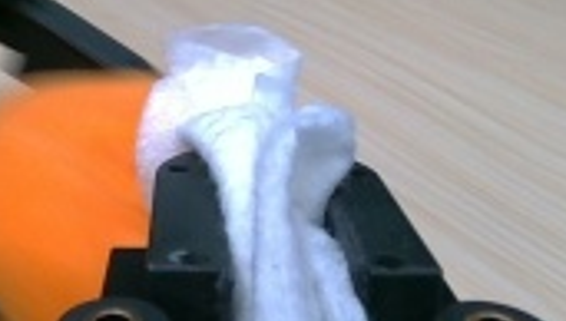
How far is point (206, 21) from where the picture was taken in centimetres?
42.1

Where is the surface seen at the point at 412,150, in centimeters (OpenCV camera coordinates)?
(5.7, -0.5, 33.8)

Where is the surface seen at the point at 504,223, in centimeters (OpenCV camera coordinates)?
(8.8, 2.5, 30.5)

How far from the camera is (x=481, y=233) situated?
0.299 meters

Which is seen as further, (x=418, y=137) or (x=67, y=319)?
(x=418, y=137)

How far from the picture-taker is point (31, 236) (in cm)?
12.0

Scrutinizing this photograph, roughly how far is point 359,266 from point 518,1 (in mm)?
415

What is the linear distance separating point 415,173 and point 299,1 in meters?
0.167

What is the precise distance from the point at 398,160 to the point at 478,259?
62 mm

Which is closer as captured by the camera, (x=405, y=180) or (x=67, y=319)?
(x=67, y=319)

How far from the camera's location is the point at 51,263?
0.379 feet

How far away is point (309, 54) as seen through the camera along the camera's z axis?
0.397 metres

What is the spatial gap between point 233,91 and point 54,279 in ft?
0.148

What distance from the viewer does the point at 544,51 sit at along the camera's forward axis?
0.415m

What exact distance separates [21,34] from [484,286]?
192mm

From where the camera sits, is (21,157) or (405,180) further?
(405,180)

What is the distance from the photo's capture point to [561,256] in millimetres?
293

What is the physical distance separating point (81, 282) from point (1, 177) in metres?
0.035

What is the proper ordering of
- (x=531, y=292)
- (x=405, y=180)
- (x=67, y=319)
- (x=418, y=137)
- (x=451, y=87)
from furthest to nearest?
(x=451, y=87), (x=418, y=137), (x=405, y=180), (x=531, y=292), (x=67, y=319)

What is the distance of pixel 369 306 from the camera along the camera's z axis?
0.081 metres

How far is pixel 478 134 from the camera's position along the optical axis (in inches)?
13.84

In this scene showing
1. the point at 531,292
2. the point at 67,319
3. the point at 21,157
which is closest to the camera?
the point at 67,319

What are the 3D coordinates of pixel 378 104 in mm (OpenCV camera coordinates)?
(46, -28, 366)
